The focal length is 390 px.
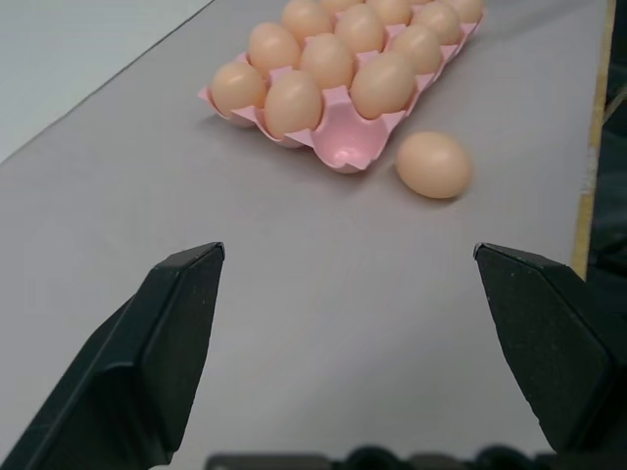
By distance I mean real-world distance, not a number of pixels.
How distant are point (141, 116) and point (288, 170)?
0.133 m

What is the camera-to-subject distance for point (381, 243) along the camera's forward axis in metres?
0.224

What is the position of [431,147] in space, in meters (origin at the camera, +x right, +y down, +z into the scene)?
(0.069, -0.052, 0.224)

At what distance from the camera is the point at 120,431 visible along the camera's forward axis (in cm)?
6.1

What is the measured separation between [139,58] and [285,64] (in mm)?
158

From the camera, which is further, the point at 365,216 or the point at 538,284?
the point at 365,216

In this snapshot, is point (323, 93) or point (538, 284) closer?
point (538, 284)

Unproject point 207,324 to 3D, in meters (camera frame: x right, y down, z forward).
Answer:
(-0.024, 0.020, 0.087)

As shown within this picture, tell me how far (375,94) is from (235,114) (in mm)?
92

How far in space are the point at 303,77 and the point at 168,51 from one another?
0.582ft

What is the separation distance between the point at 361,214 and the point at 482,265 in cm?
13.7

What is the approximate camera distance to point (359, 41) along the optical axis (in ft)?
0.922

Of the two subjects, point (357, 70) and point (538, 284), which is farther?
point (357, 70)

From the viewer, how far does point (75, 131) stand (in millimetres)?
293

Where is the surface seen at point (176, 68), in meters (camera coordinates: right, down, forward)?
(-0.119, -0.149, 0.336)

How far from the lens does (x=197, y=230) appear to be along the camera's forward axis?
0.234 meters

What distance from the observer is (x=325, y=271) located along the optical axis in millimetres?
215

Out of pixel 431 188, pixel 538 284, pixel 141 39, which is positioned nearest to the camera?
pixel 538 284

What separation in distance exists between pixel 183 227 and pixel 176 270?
169 millimetres

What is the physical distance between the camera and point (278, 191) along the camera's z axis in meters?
0.250

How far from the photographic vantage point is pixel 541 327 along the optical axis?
75mm

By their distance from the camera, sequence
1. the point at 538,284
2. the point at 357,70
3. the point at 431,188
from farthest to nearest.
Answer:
1. the point at 357,70
2. the point at 431,188
3. the point at 538,284

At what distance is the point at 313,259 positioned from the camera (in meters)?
0.219
